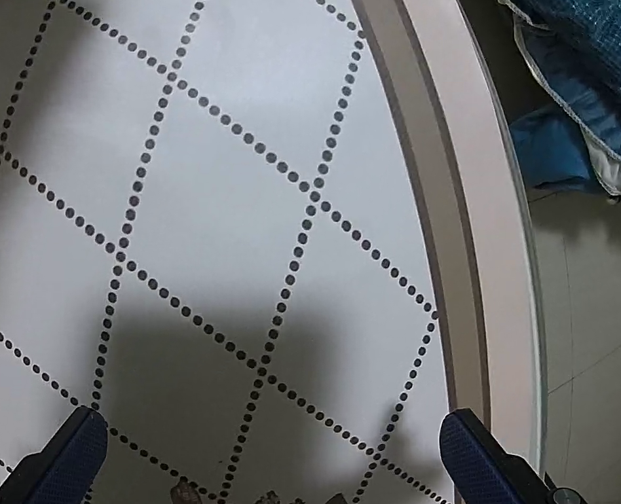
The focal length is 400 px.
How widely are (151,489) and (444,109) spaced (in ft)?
0.621

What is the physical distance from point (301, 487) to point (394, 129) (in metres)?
0.144

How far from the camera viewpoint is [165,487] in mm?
136

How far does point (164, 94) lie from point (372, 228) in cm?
8.4

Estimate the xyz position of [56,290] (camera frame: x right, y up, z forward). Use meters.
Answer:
(-0.089, -0.012, 0.121)

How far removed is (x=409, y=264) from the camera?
0.144 metres

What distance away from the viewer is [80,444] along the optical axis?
3.21 inches

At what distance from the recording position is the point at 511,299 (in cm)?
15.4

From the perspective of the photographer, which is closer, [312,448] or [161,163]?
[161,163]

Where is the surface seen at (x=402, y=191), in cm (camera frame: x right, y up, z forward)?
(3.3, 2.2, 14.0)

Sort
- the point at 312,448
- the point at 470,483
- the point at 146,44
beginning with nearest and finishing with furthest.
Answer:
1. the point at 470,483
2. the point at 146,44
3. the point at 312,448

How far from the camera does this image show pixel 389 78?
0.135 m

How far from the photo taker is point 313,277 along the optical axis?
0.138 metres

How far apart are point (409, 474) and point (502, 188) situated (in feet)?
0.419

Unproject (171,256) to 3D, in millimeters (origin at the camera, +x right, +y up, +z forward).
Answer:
(-46, -1, 128)

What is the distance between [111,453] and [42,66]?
0.152 m

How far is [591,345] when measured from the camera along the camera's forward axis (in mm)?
1095

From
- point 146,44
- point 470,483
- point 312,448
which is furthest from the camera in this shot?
point 312,448

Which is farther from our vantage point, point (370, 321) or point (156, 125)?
point (370, 321)

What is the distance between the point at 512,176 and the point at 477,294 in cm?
5.0

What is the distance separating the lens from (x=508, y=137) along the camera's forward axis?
14.7cm

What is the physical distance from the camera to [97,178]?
120mm
